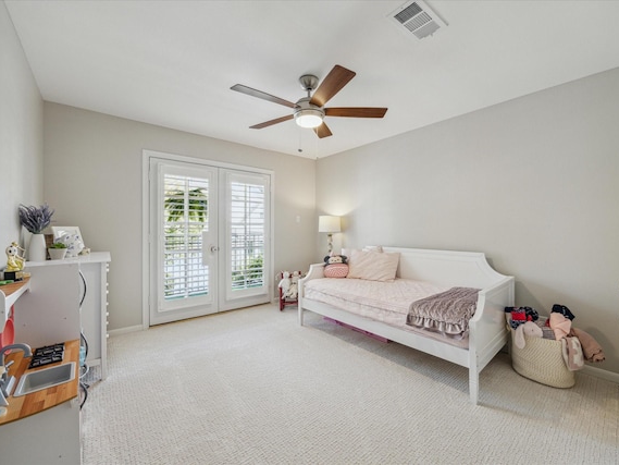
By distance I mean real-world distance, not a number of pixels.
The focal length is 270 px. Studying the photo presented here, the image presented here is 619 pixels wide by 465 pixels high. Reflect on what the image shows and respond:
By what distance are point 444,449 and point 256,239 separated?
3470 mm

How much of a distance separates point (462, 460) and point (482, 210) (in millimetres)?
2304

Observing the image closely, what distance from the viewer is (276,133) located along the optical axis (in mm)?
3715

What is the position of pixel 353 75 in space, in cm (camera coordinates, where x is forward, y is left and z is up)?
(179, -29, 102)

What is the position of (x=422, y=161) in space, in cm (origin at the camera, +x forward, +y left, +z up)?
(344, -144, 90)

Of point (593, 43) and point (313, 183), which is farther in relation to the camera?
point (313, 183)

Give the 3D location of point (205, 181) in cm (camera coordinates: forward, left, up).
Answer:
(386, 144, 71)

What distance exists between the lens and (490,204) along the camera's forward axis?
284cm

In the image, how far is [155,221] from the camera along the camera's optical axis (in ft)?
11.6

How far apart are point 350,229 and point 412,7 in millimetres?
3107

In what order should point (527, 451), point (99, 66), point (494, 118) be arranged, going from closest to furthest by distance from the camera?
1. point (527, 451)
2. point (99, 66)
3. point (494, 118)

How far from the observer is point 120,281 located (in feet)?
10.9

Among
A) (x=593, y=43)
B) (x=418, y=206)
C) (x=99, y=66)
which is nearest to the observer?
(x=593, y=43)

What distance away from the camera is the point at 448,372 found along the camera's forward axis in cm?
233

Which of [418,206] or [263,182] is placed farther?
[263,182]

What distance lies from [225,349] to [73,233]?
6.14 feet

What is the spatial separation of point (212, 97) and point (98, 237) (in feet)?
6.69

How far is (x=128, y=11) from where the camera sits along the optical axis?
1.70m

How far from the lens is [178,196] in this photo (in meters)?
3.66

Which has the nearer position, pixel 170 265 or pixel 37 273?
pixel 37 273

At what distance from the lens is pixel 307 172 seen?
5.00m

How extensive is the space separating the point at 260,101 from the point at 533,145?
268 centimetres

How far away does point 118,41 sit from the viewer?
6.49 feet
